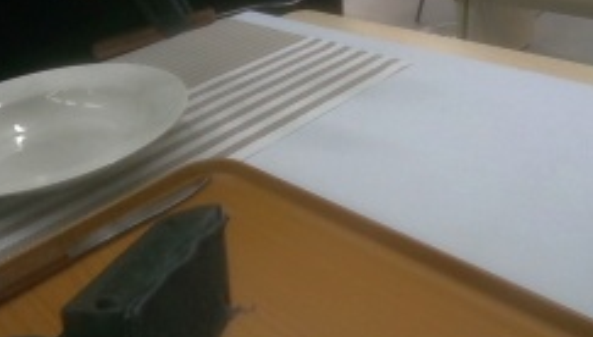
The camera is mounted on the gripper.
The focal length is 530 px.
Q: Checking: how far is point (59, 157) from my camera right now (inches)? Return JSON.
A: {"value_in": 17.3}
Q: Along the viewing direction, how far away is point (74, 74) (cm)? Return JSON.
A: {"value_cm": 51.5}
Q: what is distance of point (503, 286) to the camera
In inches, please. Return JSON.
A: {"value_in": 10.1}
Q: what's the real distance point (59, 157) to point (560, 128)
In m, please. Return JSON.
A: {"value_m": 0.394}
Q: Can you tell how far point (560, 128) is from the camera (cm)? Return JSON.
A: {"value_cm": 40.2}
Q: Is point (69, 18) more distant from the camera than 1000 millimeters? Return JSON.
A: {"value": false}
